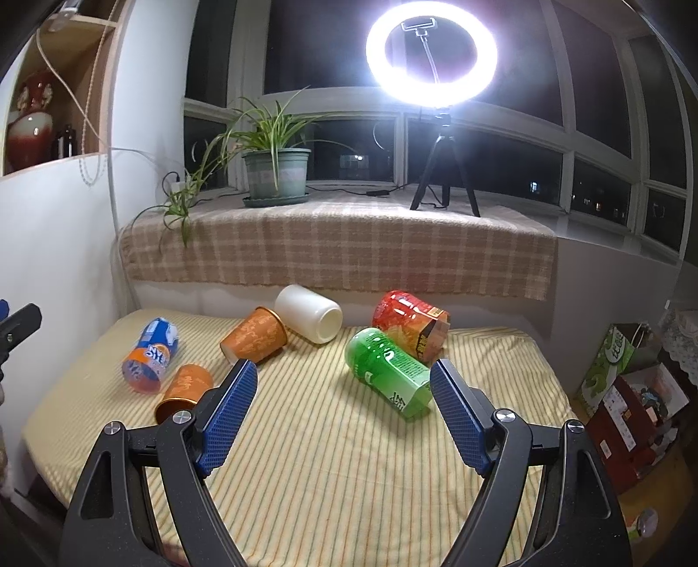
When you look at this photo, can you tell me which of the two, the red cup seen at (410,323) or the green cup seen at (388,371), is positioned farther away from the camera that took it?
red cup

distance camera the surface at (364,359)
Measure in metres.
0.316

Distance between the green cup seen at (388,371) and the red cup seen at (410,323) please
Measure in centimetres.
9.0

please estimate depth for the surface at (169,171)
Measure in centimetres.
62.0

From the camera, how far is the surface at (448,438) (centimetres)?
25.1

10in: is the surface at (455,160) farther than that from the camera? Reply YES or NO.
YES

